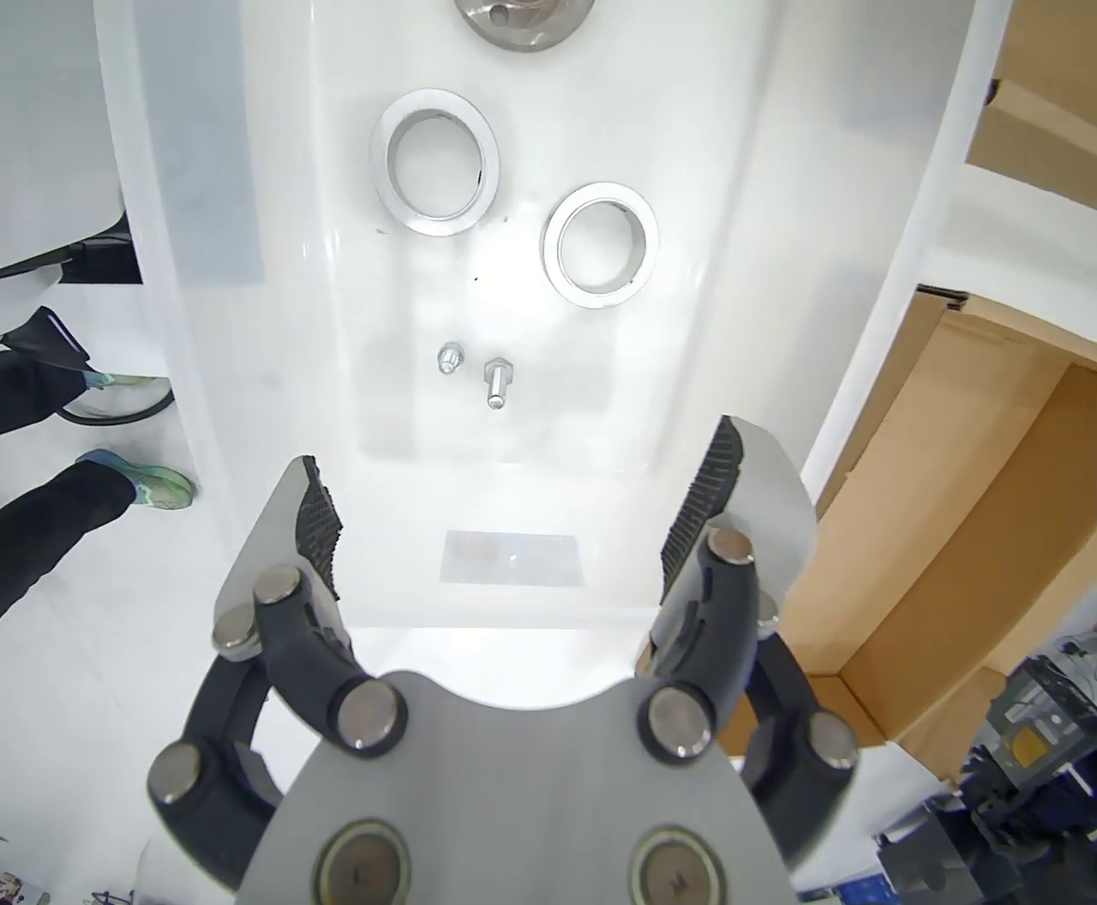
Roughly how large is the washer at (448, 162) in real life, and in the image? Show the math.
Actual span ≈ 4.8 cm
Edge pixels: (370, 162), (500, 162)
Apparent span = 500 - 370 = 130 px
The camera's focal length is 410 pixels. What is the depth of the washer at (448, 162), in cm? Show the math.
Depth = focal length · actual span / apparent span = 410 · 4.8 / 130 = 15.1 cm
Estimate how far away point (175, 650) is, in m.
1.405
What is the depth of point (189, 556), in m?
1.193
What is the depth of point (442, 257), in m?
0.181
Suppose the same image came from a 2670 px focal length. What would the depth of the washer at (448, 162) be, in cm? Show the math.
Depth = focal length · actual span / apparent span = 2670 · 4.8 / 130 = 98.6 cm
